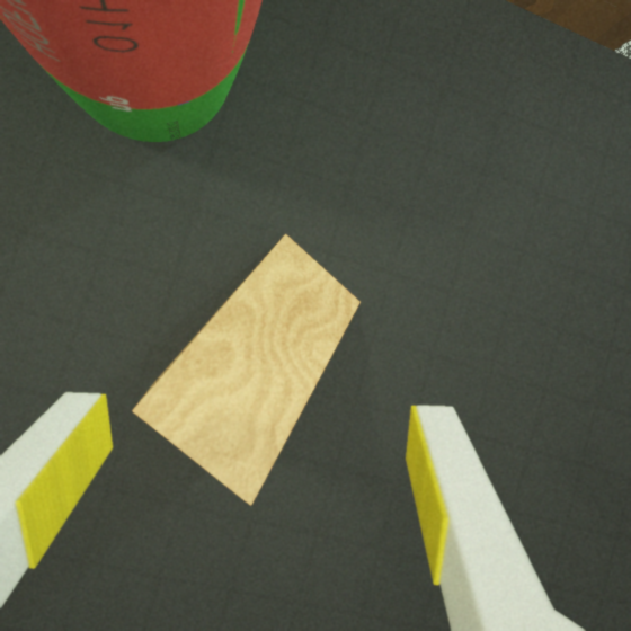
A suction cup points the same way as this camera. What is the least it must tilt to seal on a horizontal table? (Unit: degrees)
12 degrees
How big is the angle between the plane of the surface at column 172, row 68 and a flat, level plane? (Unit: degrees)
87 degrees
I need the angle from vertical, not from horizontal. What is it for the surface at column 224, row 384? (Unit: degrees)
50 degrees
